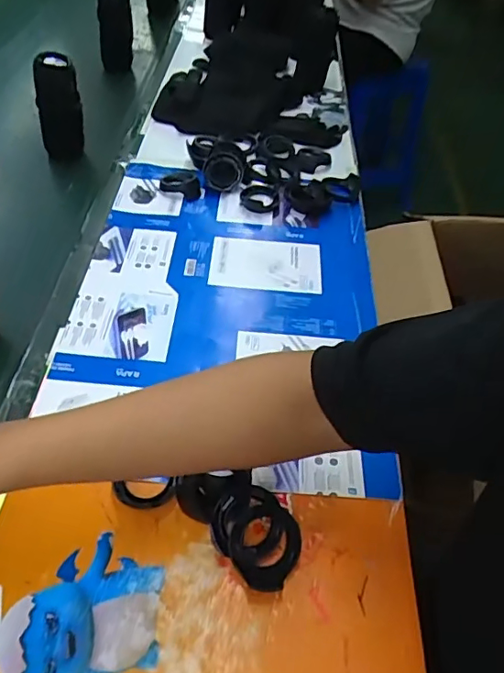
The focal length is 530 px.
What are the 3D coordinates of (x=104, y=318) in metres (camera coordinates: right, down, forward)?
(-0.178, -0.022, 0.644)

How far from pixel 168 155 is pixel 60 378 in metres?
0.480

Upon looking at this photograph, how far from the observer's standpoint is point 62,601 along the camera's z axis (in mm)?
431

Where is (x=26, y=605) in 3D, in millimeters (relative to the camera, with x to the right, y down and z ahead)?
(-181, 215, 428)

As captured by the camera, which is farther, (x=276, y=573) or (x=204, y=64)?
(x=204, y=64)

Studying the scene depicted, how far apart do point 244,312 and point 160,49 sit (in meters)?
1.103

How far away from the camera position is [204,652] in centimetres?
41.5

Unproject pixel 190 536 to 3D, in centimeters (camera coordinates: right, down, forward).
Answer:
(-5.5, 17.9, 47.9)

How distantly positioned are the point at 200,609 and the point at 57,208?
2.165 ft

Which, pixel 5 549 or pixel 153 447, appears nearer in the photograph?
pixel 153 447

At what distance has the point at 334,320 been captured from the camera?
0.672 m

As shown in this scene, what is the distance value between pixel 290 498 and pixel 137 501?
142 mm

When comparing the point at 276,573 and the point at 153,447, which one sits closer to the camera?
the point at 153,447

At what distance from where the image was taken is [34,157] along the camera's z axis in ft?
2.852

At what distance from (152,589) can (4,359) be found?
13.08 inches

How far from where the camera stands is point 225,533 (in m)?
0.474

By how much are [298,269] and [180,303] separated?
171mm

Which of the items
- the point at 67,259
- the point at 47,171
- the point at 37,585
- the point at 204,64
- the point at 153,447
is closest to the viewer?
the point at 153,447

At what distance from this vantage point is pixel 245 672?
40.8 cm

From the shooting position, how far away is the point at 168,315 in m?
0.651

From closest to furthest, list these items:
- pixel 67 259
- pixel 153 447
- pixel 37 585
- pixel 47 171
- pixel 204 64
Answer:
1. pixel 153 447
2. pixel 37 585
3. pixel 67 259
4. pixel 47 171
5. pixel 204 64

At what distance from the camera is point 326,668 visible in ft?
1.359

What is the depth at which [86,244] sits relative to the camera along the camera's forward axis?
0.734m
